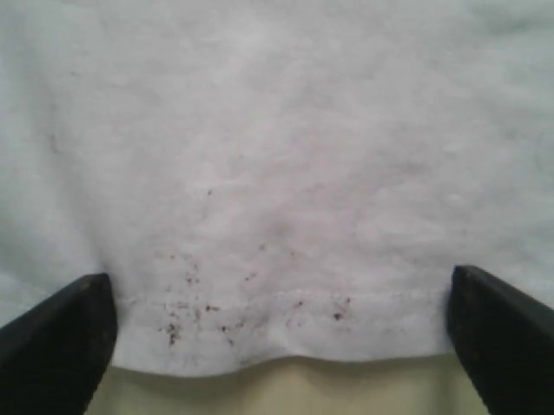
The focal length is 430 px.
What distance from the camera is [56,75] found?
12.1cm

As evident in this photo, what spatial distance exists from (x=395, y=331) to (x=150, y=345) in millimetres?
64

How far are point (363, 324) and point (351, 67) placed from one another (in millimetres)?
70

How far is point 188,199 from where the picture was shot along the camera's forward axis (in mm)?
116

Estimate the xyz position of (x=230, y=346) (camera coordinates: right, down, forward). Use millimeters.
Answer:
(-12, 36, 113)

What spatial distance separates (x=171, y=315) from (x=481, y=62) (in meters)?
0.11

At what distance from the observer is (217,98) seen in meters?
0.12

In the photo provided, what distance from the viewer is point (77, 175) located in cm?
12.2

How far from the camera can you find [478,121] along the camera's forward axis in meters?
0.12

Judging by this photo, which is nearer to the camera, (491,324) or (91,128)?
(491,324)

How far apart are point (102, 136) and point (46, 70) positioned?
0.92 inches

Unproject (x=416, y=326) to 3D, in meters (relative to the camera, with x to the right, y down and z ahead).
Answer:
(0.037, 0.031, 0.115)

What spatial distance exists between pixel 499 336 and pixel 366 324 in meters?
0.03

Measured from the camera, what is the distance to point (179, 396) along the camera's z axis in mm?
124

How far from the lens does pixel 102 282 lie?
115 millimetres

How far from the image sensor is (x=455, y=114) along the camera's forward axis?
117 millimetres

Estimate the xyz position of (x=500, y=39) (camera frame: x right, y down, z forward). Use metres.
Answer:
(0.062, -0.046, 0.118)

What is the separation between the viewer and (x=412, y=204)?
0.12 metres

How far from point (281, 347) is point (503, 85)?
9.3cm
